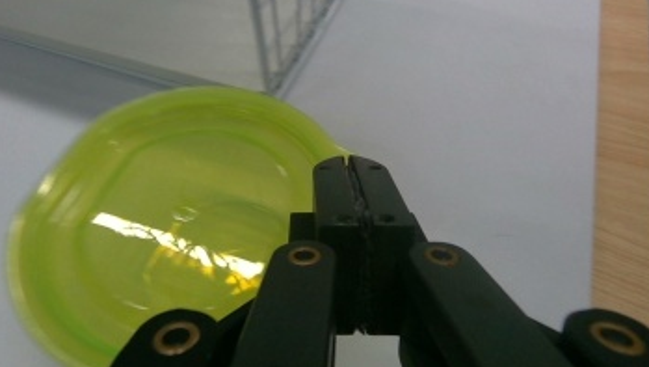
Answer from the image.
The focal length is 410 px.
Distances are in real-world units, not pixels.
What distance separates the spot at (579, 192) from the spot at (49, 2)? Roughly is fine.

approximately 36cm

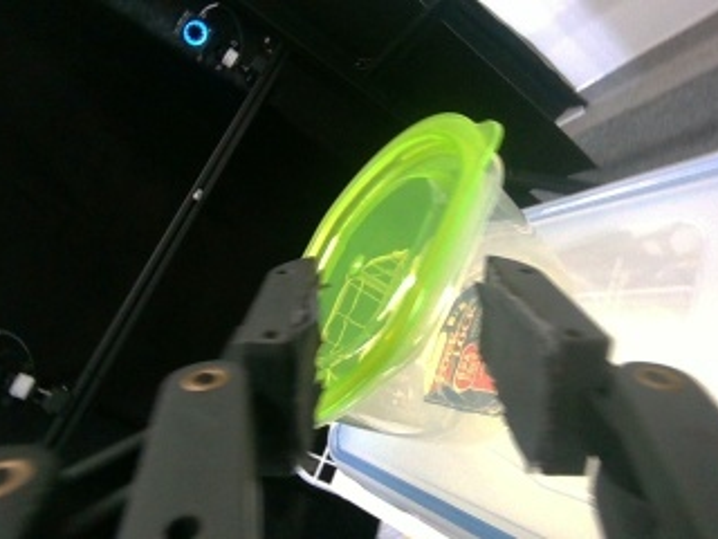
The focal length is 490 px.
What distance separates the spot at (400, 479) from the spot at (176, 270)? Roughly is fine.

approximately 103cm

